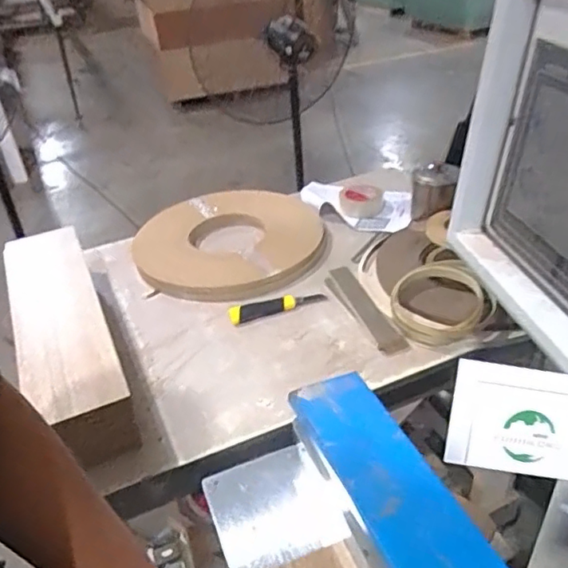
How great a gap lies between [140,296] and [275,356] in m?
0.356

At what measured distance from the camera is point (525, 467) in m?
0.314

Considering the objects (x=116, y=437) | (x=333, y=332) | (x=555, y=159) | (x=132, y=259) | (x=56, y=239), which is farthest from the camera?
(x=132, y=259)

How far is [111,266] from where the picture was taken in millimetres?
1212

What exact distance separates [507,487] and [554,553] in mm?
746

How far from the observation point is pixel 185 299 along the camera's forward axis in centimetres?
109.7

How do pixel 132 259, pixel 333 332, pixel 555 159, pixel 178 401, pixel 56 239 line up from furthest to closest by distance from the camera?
1. pixel 132 259
2. pixel 56 239
3. pixel 333 332
4. pixel 178 401
5. pixel 555 159

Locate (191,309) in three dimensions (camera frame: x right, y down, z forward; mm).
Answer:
(-179, 48, 1080)

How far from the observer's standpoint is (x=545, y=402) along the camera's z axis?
311 millimetres

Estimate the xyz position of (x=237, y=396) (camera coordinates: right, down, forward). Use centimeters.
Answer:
(-7.2, 17.3, 86.5)

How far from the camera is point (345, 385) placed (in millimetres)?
708

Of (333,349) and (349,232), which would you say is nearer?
(333,349)

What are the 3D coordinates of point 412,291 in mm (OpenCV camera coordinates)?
(235, 14, 1028)

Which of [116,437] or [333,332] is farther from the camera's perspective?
[333,332]

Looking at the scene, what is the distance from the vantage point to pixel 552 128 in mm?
498

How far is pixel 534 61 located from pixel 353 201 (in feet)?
2.674

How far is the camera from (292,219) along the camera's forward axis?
1284mm

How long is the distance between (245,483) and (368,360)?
0.301 m

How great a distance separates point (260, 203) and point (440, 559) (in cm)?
93.9

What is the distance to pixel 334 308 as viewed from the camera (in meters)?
1.021

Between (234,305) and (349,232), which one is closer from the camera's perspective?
(234,305)

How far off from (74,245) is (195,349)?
332 millimetres

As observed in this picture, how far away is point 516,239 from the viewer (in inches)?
22.09
